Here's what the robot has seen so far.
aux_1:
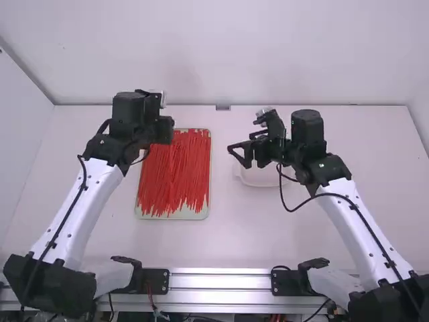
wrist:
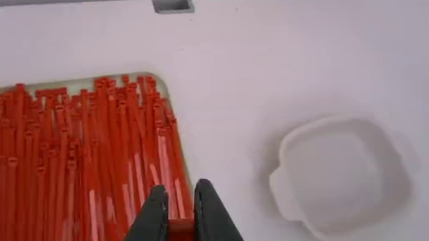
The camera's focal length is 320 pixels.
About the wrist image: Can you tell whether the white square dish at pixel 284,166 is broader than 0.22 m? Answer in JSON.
{"value": false}

